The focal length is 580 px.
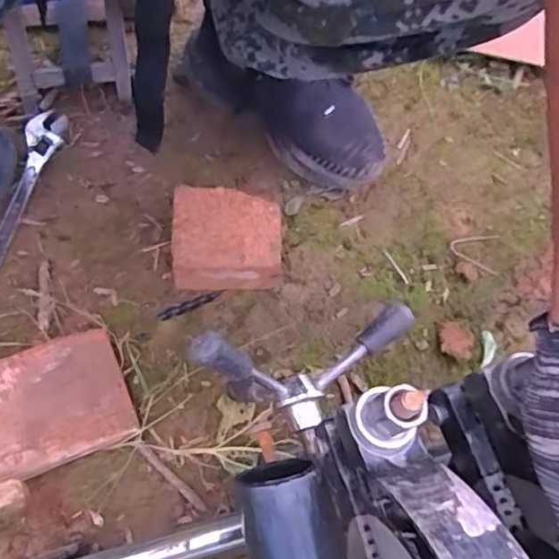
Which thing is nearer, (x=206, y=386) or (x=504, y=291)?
(x=206, y=386)

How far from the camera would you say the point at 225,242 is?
602 mm

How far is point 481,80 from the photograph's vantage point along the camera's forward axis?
0.799 meters

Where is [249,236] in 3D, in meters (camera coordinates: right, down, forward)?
(-0.033, -0.044, 0.608)

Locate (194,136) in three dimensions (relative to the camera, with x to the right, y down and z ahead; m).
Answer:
(-0.108, -0.176, 0.719)

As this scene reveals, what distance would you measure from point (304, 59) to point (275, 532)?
39.3 centimetres

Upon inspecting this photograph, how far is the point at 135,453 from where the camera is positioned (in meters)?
0.552

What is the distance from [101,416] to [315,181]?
0.363 meters

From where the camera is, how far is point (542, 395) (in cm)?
28.5

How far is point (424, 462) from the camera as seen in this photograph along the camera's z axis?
0.319 metres

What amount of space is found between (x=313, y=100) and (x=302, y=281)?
0.203 meters

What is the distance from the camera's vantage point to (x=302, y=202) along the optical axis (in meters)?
0.697

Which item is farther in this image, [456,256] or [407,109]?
[407,109]

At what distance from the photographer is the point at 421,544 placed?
29.0cm

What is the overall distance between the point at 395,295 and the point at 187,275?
23.0 centimetres

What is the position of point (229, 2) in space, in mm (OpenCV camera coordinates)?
(-54, -277, 595)

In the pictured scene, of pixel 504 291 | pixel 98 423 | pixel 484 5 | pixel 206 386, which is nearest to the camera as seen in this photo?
pixel 484 5

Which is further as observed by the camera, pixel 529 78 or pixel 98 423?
pixel 529 78

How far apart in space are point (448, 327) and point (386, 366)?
79 mm

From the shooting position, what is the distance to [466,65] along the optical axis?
0.797 meters

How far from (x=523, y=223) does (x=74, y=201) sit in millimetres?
516

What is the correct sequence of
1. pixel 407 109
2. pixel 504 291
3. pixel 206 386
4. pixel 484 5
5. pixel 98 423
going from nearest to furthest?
pixel 484 5 < pixel 98 423 < pixel 206 386 < pixel 504 291 < pixel 407 109

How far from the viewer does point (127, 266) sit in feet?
2.105
